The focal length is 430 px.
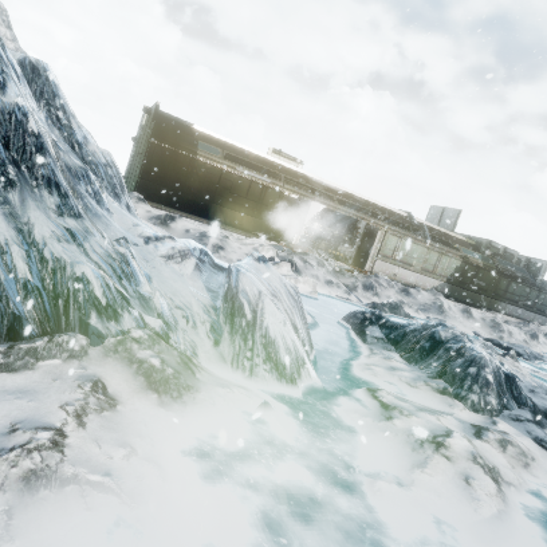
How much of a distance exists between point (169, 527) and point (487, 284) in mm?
31409

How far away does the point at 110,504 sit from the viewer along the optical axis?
10.6 feet

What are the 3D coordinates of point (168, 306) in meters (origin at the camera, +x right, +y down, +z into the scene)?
(-1.58, 0.49, 6.51)

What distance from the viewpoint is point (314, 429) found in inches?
226

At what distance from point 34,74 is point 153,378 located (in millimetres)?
7875

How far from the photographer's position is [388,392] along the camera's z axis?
749cm

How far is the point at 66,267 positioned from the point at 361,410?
15.0 ft

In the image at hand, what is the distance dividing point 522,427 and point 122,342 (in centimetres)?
732

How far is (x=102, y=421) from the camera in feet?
13.0

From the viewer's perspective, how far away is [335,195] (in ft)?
86.7

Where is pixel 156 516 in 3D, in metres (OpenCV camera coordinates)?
(-0.89, 1.84, 3.31)

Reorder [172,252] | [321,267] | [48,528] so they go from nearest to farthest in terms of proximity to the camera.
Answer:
[48,528] → [172,252] → [321,267]

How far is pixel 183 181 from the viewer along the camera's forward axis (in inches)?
814

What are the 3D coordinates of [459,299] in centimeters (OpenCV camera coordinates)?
(1289, 178, 2961)

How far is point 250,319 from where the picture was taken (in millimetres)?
6654

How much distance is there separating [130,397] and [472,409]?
6.61 meters

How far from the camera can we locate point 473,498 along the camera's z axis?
499 cm

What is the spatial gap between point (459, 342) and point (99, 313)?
8601 mm

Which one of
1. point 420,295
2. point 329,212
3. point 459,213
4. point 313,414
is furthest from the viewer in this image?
point 459,213

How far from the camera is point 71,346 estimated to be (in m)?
4.63

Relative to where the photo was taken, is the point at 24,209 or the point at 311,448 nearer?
the point at 311,448

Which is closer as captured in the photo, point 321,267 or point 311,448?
point 311,448

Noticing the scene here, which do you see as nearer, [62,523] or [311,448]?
[62,523]
